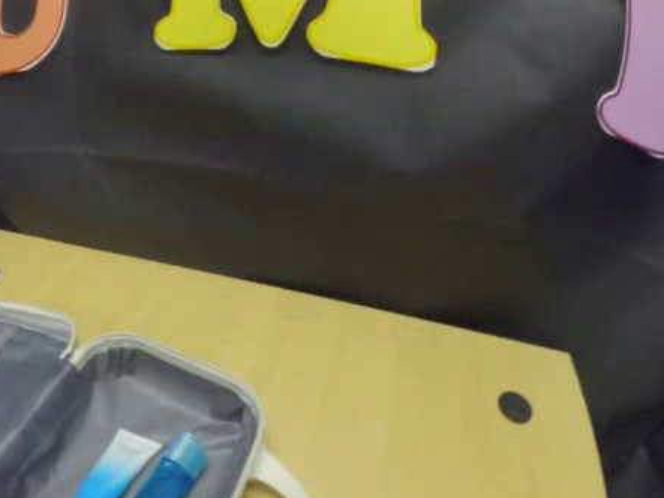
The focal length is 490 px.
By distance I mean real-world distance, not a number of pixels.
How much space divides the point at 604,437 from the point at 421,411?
62.5 cm

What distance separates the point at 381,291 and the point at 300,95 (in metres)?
0.350

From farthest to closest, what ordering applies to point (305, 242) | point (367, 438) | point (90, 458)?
1. point (305, 242)
2. point (367, 438)
3. point (90, 458)

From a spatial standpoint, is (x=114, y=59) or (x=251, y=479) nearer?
(x=251, y=479)

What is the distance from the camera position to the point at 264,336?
0.643m

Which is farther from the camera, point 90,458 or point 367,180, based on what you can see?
point 367,180

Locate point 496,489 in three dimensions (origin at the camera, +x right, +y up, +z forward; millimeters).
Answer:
(203, -302, 467)

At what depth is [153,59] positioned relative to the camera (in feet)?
1.915

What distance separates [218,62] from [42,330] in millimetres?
441

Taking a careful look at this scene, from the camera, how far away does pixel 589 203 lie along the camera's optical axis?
0.599m

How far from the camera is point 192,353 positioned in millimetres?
591

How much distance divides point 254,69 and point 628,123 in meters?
0.491

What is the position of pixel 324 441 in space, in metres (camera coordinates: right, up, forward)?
(-0.003, -0.244, 0.500)

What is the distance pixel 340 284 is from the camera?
74.0 cm

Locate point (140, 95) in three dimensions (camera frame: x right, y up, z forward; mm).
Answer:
(-260, 256, 612)

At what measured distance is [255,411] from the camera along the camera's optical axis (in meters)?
0.398

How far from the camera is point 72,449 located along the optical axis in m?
0.372

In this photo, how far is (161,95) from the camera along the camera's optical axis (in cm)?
60.9

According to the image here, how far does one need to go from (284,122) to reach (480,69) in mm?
263

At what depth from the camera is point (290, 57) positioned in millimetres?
561

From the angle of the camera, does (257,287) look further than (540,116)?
Yes

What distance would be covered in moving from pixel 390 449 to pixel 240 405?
7.94 inches

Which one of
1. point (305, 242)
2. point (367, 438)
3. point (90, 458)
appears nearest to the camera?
point (90, 458)
